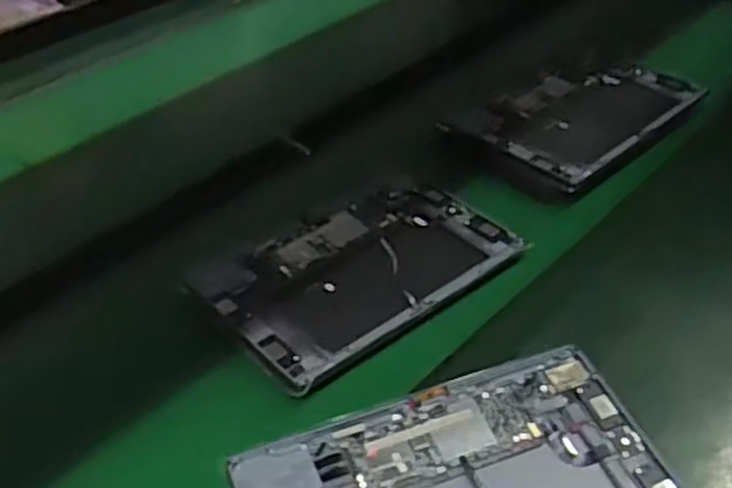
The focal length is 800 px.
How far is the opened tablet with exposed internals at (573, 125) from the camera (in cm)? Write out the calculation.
Opposite edges: (439, 128), (706, 91)
Real span ≈ 29.9 cm
Apparent span = √((706 − 439)² + (128 − 91)²) = 270 px
Depth = focal length × real span / apparent span = 800 × 29.9 / 270 = 88.6 cm
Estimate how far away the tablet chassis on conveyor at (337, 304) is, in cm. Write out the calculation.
Opposite edges: (188, 285), (525, 244)
Real span ≈ 29.6 cm
Apparent span = √((525 − 188)² + (285 − 244)²) = 339 px
Depth = focal length × real span / apparent span = 800 × 29.6 / 339 = 69.9 cm
